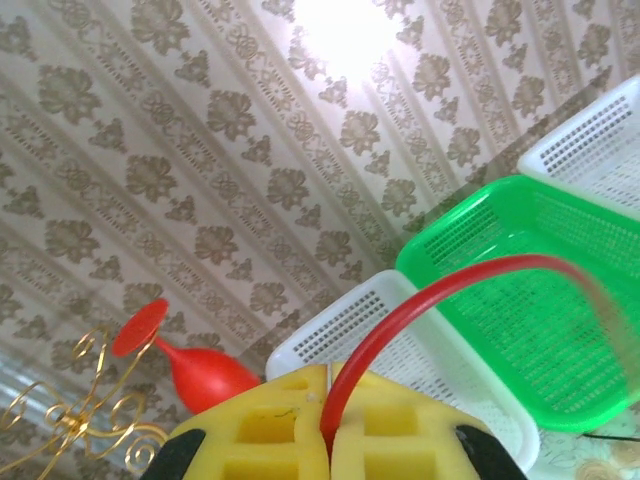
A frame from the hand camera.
The spot at [253, 26] has a depth from the camera of 50.2 cm.
Taking depth into account, the spot at [253, 26] and the spot at [518, 370] are 56.3 cm apart.
Measured from the camera, the farther of the spot at [342, 18] and the spot at [355, 328] is the spot at [355, 328].
Of the spot at [269, 306] and the spot at [518, 370], the one sitting further away is the spot at [269, 306].
The vector from the spot at [342, 18] to the spot at [113, 388] has a length of 67.9 cm.
The spot at [269, 306] lies at a distance from the spot at [355, 328] of about 15.3 cm.
The depth of the spot at [590, 76] is 68.3 cm.
